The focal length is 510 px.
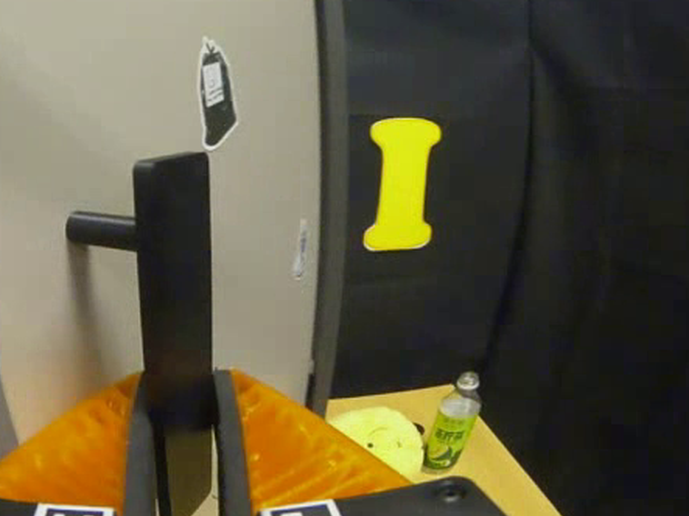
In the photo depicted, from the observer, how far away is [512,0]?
97.4 cm

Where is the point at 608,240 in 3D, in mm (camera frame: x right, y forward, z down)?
(582, 1006, -9)

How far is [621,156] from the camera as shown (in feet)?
3.11

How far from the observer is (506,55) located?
1.01 metres

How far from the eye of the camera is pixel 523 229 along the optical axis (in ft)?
3.83

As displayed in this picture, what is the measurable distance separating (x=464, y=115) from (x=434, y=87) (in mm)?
95

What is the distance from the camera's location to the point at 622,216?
3.178 feet

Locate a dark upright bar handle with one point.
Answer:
[173,277]

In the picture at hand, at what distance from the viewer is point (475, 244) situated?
3.675 feet

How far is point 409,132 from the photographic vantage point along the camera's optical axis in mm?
985

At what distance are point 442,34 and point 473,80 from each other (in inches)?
4.98

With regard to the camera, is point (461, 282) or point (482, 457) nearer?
point (482, 457)

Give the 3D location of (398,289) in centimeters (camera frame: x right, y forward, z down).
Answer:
(11.9, 109.5, 8.0)

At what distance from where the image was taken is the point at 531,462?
3.831 feet

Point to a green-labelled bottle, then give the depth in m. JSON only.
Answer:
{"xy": [453, 425], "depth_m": 0.694}

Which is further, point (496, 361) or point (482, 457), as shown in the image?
point (496, 361)

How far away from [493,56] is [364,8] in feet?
1.04

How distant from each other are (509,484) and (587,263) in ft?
1.93
